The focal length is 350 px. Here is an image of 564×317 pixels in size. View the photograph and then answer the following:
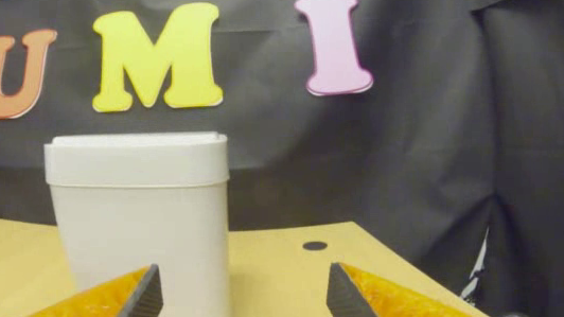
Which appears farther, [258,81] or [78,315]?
[258,81]

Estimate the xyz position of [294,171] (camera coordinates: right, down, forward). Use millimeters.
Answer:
(31, 37, 861)

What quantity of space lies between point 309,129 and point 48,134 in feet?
2.357

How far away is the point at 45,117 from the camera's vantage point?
0.773 meters

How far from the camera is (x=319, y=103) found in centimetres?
83.0

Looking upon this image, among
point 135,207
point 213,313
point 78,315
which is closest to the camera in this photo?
point 78,315

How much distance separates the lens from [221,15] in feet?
2.665

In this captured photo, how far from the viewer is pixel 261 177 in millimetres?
855

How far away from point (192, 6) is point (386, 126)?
0.633m

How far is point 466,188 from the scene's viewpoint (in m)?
0.855

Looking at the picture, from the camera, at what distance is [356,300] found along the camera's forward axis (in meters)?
0.117

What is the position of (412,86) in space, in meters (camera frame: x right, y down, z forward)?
(0.355, -0.209, 0.842)

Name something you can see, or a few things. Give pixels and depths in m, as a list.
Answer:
- bin (142, 228): 0.314 m

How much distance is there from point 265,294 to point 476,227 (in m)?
0.707

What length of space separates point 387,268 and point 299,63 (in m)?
0.580

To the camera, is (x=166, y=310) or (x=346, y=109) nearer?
(x=166, y=310)

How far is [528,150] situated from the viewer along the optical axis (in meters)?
0.699

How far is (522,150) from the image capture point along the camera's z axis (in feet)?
2.377
